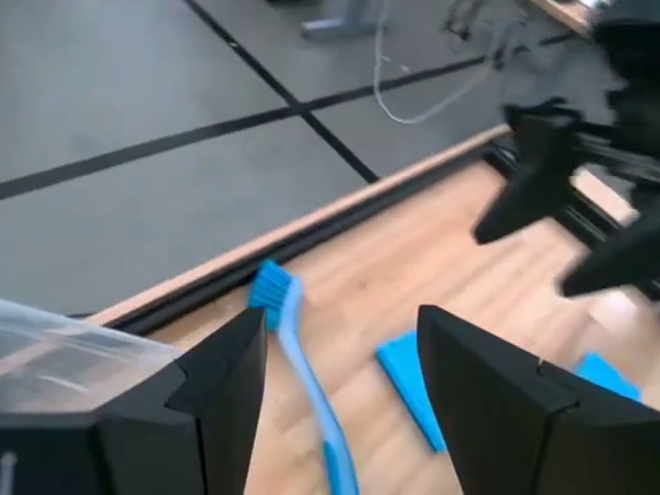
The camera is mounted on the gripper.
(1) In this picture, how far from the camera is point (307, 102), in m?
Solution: 2.17
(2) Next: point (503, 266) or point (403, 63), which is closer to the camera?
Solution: point (503, 266)
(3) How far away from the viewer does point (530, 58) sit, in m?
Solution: 3.29
